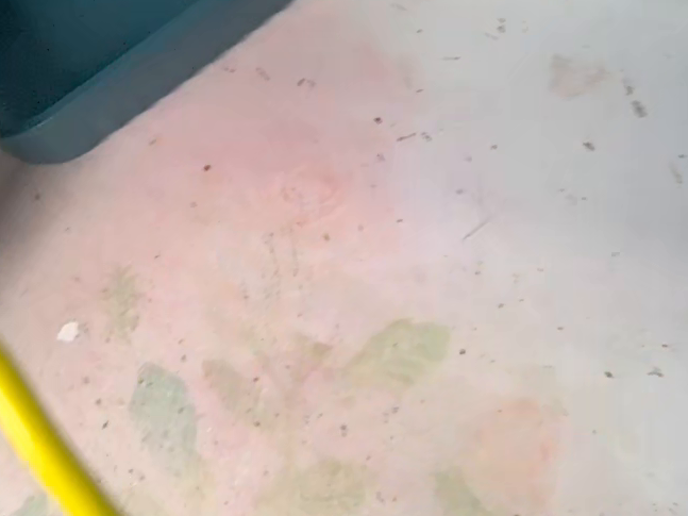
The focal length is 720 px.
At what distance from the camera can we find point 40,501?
345mm

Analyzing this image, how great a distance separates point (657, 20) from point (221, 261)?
0.260 m

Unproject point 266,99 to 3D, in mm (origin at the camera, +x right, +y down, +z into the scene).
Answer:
(-44, -82, 388)

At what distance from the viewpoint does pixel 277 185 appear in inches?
14.81

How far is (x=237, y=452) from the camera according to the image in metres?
0.347

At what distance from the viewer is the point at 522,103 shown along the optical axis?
1.250 ft

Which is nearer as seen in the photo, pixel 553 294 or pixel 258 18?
pixel 553 294

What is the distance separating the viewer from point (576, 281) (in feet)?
1.177

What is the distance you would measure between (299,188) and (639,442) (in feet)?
0.625

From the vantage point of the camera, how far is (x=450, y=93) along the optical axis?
0.384m

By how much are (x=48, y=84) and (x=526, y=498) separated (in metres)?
0.318

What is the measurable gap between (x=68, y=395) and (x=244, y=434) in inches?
3.56

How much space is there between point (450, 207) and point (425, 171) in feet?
0.071

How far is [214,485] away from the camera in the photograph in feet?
1.128

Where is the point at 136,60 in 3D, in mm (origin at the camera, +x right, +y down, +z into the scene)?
(-98, -87, 323)

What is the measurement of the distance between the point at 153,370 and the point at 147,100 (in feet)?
0.432

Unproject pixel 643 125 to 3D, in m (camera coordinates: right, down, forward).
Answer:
(0.151, -0.065, 0.376)

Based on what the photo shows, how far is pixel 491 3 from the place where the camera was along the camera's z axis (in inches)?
15.58

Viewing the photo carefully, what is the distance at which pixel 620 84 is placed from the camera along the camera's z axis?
15.01 inches
